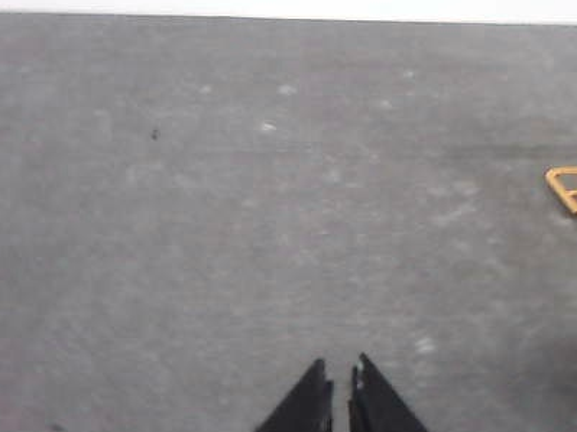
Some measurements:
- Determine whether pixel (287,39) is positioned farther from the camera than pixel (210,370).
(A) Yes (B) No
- (A) Yes
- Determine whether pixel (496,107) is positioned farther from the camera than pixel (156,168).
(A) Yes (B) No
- (A) Yes
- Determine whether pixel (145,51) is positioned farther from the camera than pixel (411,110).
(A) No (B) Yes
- (B) Yes
